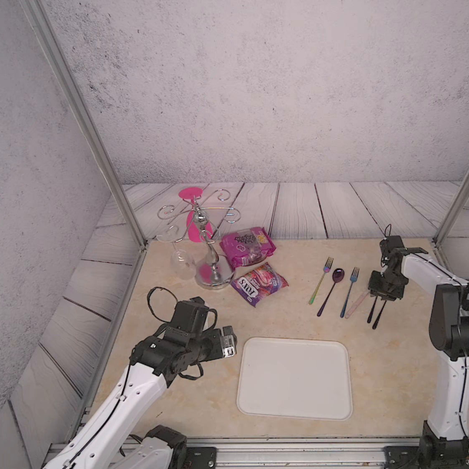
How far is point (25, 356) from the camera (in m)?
0.690
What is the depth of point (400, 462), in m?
0.742
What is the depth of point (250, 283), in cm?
107.6
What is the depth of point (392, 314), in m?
1.020
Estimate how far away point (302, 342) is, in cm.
95.2
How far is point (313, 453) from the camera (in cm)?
76.9
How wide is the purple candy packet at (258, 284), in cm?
14.3
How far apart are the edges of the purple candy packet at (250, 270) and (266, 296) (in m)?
0.113
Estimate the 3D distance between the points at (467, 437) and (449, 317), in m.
0.277
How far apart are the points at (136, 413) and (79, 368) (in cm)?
53.5
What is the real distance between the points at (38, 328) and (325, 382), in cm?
72.5
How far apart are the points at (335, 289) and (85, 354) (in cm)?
79.5
